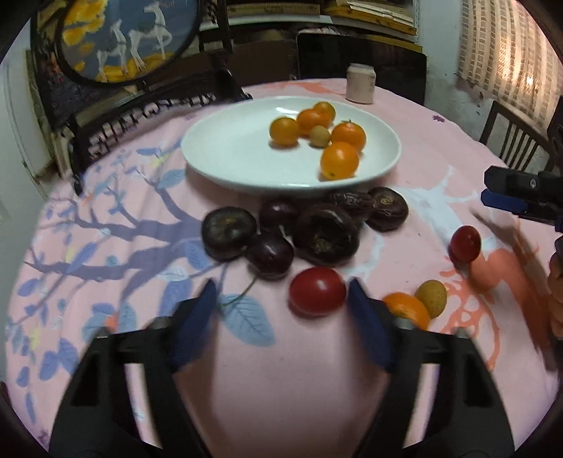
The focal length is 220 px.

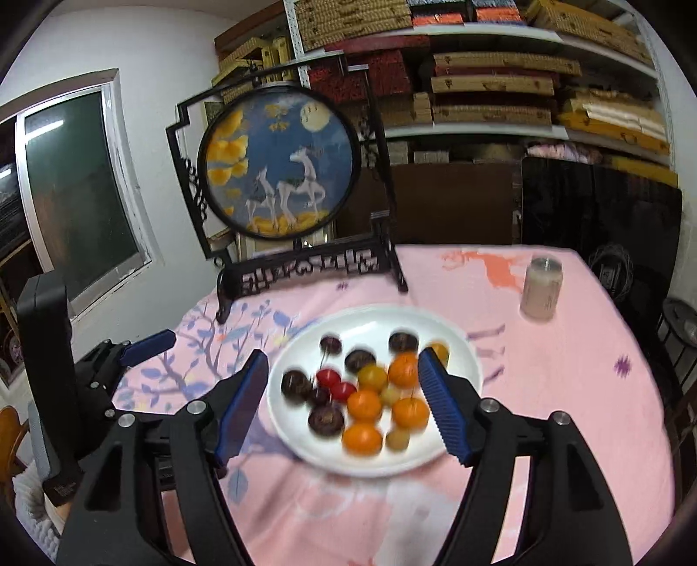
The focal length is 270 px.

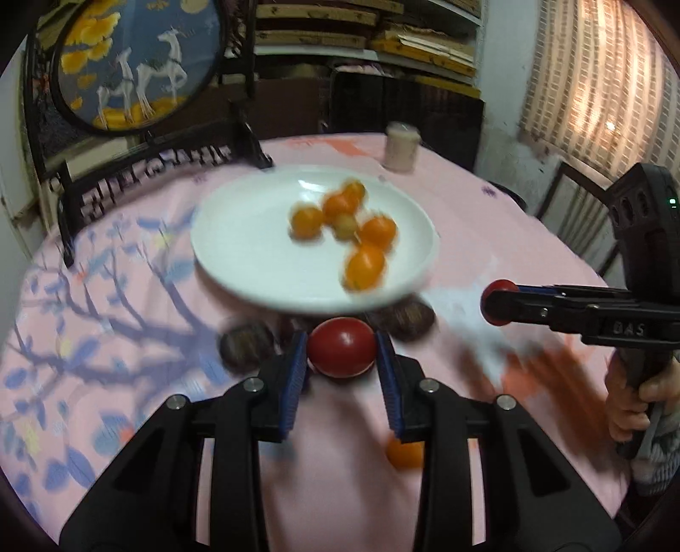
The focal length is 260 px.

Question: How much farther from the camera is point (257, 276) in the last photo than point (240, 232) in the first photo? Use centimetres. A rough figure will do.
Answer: 8cm

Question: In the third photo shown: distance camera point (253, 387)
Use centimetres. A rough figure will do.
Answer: About 8cm

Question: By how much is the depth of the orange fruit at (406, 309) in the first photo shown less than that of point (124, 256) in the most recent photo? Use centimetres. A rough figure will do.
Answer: 14cm

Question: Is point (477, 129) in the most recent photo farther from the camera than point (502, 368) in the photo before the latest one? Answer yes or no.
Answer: Yes

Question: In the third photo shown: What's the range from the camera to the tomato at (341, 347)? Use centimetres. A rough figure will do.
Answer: About 11cm

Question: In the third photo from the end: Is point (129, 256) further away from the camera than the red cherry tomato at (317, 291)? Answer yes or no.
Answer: Yes

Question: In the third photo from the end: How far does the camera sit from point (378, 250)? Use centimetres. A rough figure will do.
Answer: About 15cm

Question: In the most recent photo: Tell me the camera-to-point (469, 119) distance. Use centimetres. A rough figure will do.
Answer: About 121cm

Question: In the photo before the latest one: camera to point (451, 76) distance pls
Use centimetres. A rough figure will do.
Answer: About 77cm

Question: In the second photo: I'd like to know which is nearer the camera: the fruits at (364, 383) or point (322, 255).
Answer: The fruits at (364, 383)

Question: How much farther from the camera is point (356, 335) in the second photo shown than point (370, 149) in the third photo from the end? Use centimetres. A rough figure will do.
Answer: 15cm

